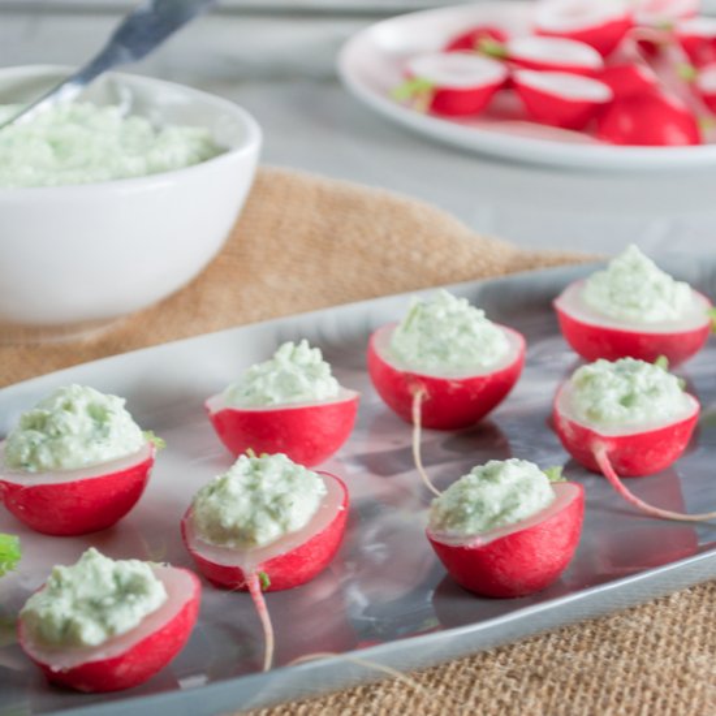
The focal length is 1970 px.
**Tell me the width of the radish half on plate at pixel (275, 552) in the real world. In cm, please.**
3 centimetres.

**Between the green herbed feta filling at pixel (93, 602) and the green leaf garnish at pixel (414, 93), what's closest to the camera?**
The green herbed feta filling.

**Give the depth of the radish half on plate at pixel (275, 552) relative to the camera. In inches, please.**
14 inches.

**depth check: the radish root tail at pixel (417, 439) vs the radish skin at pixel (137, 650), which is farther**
The radish root tail.

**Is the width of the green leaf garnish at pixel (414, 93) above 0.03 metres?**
No.

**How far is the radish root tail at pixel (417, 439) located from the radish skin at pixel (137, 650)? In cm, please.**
10 centimetres.

